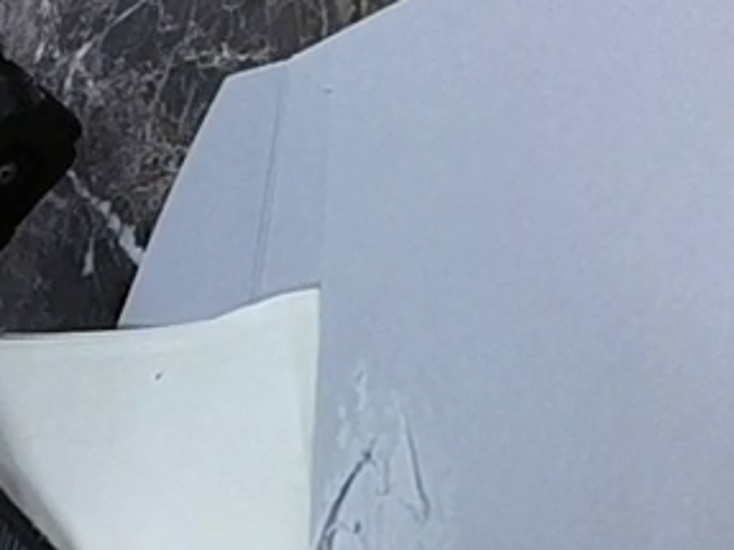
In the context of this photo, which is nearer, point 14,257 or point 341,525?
point 341,525

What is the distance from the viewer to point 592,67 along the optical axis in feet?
0.437

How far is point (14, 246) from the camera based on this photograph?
0.901 ft

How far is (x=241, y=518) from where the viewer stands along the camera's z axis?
0.510 feet

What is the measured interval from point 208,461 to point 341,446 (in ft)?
0.112

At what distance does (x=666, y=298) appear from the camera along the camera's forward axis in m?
0.113

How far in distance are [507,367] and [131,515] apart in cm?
9.1

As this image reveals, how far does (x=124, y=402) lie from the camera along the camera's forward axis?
0.180 meters

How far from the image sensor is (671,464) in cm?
10.5

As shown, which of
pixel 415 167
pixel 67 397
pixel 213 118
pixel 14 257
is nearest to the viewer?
pixel 415 167

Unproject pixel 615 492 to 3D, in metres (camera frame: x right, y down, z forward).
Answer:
(0.032, 0.028, 0.109)

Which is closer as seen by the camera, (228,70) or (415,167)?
(415,167)

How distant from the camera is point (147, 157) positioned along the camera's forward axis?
227 mm

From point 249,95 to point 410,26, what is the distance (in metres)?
0.050

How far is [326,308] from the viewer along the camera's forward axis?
158 millimetres

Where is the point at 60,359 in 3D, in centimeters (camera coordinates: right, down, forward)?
(-6.7, 1.8, 18.3)

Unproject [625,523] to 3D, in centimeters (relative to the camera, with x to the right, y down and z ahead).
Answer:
(3.3, 3.2, 10.6)

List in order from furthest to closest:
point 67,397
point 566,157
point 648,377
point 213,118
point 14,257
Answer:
point 14,257, point 213,118, point 67,397, point 566,157, point 648,377

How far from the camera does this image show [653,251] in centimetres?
11.6

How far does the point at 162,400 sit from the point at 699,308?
4.40 inches

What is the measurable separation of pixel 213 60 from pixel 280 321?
0.087 metres

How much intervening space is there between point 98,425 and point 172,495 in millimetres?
24

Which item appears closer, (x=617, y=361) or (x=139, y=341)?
(x=617, y=361)
